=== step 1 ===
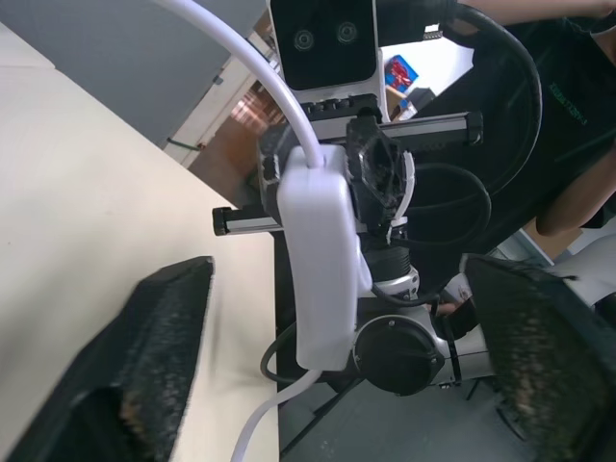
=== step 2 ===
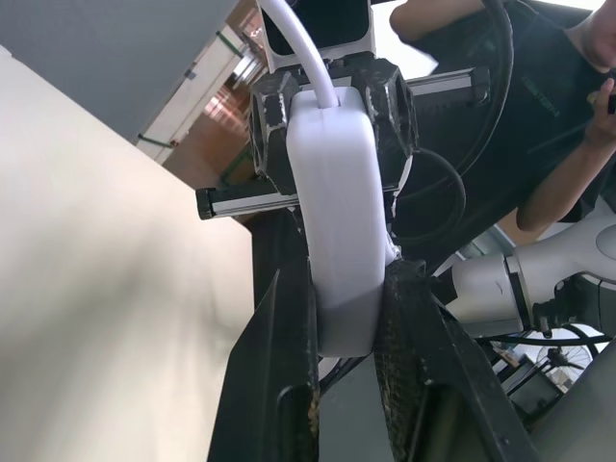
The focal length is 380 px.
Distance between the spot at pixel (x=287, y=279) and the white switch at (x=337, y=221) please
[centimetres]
1.5cm
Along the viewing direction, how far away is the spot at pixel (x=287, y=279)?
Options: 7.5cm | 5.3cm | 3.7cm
7.5cm
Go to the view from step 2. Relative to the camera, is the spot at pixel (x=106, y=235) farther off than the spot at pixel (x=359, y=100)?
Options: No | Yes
Yes
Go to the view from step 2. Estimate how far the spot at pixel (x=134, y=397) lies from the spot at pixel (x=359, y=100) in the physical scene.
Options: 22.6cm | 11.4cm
22.6cm
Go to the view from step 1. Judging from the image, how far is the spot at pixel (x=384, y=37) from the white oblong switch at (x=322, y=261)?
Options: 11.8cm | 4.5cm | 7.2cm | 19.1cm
11.8cm
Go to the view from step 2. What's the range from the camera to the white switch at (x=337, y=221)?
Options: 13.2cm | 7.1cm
7.1cm
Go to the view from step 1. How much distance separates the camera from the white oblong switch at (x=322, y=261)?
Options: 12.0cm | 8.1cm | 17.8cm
8.1cm
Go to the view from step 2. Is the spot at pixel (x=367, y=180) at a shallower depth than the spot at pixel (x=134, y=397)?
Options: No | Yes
Yes
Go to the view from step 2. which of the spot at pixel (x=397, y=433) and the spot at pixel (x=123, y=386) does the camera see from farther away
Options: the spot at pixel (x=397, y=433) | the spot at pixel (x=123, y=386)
the spot at pixel (x=123, y=386)
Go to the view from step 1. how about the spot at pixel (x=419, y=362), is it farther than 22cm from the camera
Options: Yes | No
Yes
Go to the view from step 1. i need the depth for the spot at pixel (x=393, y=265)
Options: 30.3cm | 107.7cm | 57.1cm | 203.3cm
30.3cm
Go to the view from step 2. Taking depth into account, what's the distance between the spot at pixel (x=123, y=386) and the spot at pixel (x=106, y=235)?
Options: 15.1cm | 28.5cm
15.1cm
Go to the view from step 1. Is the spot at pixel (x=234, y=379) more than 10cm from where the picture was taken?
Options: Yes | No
Yes
